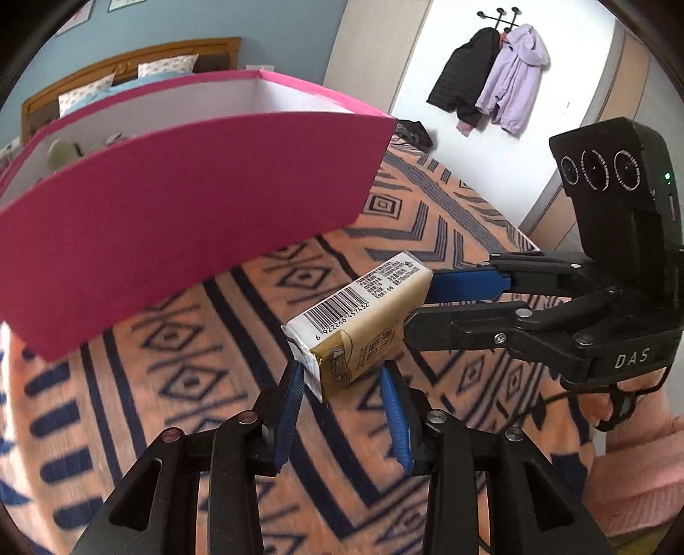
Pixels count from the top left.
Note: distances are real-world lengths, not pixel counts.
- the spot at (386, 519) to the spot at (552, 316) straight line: 12.3 cm
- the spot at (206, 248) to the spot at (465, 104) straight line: 151.3 cm
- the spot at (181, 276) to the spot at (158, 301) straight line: 2.5 cm
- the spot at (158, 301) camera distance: 14.0 cm
